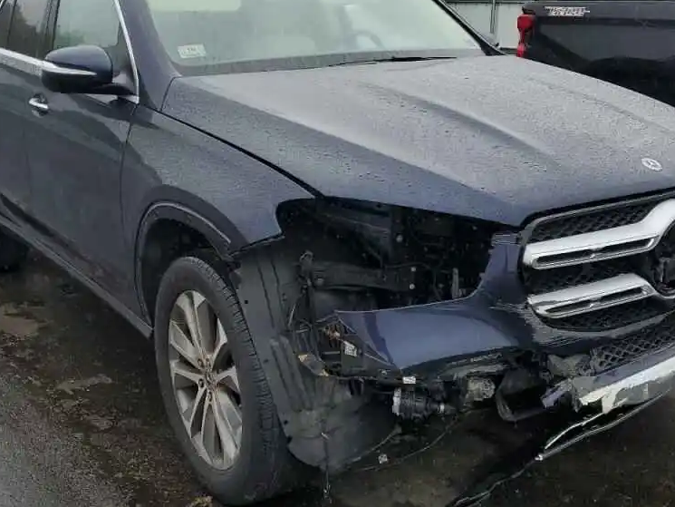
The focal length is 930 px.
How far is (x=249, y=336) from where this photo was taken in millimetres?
2891

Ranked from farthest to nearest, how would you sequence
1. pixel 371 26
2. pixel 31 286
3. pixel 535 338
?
pixel 31 286
pixel 371 26
pixel 535 338

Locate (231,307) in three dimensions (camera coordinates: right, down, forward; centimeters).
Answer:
(-33, 17, 294)

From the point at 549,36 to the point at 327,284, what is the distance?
16.7ft

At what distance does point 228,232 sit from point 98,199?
115cm

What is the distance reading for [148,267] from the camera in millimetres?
3519

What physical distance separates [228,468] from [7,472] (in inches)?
38.2

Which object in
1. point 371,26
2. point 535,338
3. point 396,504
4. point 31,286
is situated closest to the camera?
point 535,338

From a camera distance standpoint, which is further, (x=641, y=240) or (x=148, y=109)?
(x=148, y=109)

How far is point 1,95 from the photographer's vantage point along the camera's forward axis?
16.1 feet

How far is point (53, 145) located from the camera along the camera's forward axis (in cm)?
424

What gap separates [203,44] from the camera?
3.71 meters

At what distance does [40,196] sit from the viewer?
14.7ft

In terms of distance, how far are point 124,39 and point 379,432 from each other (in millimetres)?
1936

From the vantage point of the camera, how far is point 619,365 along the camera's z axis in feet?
9.07

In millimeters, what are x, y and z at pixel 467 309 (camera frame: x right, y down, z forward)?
(364, 157, 2634)

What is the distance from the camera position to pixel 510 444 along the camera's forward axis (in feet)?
9.69

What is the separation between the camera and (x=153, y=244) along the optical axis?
3451mm

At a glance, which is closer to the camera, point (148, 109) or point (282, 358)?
point (282, 358)

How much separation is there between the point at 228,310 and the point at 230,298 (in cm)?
4

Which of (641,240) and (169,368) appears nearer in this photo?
(641,240)

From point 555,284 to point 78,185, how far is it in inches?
87.0

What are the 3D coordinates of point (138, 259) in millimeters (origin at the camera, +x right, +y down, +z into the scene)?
(-754, 23, 3528)
